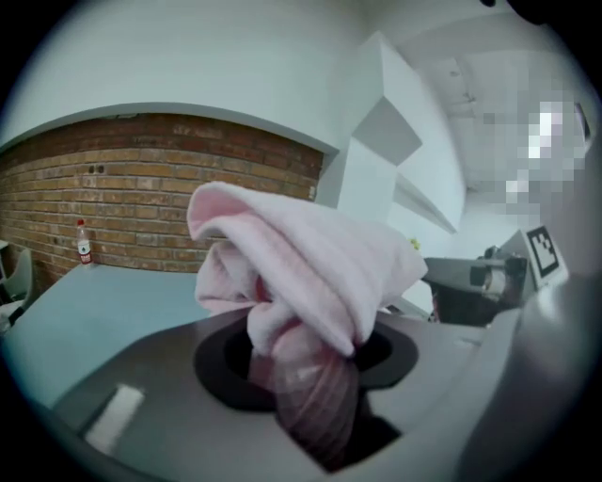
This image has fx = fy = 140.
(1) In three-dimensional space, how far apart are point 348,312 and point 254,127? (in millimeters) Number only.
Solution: 727
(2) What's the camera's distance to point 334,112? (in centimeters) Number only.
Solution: 51.9
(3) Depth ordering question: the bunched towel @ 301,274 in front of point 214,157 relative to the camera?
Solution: Yes.
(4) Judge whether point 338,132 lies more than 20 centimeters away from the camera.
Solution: Yes.
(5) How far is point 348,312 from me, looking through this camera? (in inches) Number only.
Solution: 2.5
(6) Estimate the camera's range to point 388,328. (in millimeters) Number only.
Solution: 63
